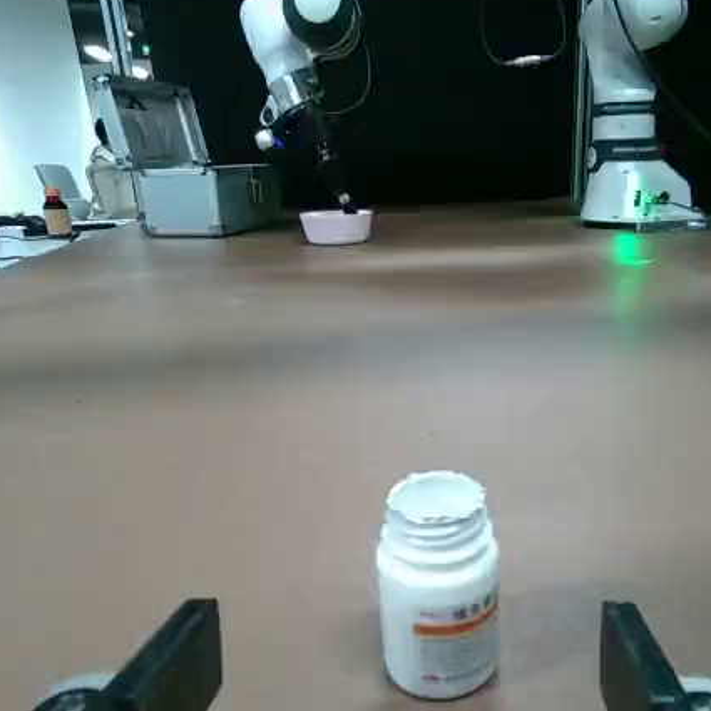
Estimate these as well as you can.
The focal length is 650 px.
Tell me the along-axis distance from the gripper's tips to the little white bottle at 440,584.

0.9 cm

